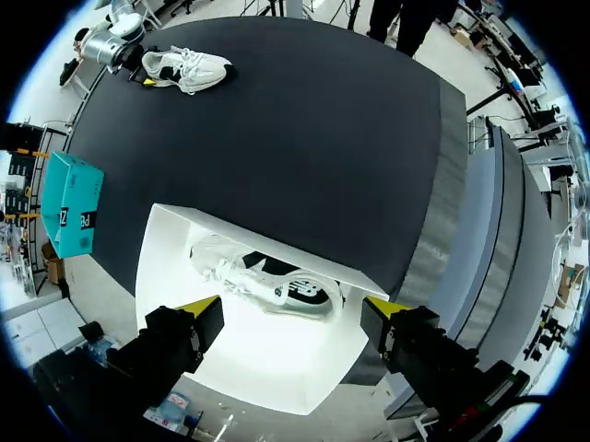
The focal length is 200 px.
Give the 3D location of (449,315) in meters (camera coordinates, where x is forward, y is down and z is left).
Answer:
(0.389, 0.264, -0.460)

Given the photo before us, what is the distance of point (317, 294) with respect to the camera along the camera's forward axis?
337mm

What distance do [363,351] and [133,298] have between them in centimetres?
65.2

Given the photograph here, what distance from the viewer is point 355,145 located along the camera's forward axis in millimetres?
372

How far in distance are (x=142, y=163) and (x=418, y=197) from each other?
68.7cm

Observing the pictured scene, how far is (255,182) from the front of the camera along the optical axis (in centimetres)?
37.8

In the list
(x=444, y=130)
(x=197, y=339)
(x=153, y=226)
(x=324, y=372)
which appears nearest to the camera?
(x=197, y=339)

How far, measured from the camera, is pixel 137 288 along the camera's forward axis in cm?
24.7

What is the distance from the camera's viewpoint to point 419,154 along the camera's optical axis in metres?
0.369

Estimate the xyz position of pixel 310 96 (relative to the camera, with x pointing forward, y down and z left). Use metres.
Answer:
(0.369, -0.293, -0.038)

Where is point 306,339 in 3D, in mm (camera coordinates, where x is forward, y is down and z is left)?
(384, 255, -30)

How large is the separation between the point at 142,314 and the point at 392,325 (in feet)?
1.322

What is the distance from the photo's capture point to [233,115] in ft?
1.224

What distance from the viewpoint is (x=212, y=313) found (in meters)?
0.088

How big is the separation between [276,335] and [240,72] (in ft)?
2.112

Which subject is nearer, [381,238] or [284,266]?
[284,266]

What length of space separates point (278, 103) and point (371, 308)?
42.7 centimetres

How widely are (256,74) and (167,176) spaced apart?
0.331 m

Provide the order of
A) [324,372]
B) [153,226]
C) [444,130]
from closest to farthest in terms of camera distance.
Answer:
[153,226], [324,372], [444,130]

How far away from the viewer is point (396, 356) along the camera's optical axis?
0.197 ft

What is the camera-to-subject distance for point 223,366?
32.7cm

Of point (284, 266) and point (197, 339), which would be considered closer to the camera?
point (197, 339)
